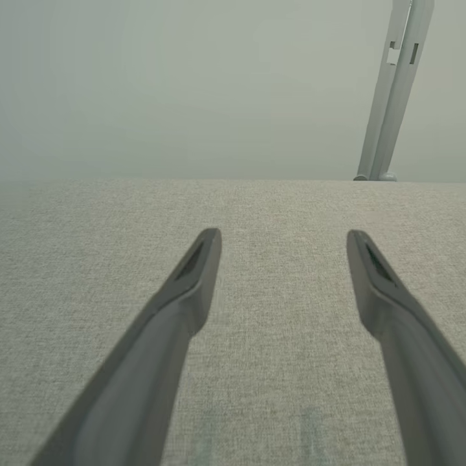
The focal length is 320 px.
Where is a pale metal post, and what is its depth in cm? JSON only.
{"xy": [393, 90], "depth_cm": 61.1}
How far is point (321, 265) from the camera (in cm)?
24.1
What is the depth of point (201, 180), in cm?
37.5
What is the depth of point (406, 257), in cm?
25.4
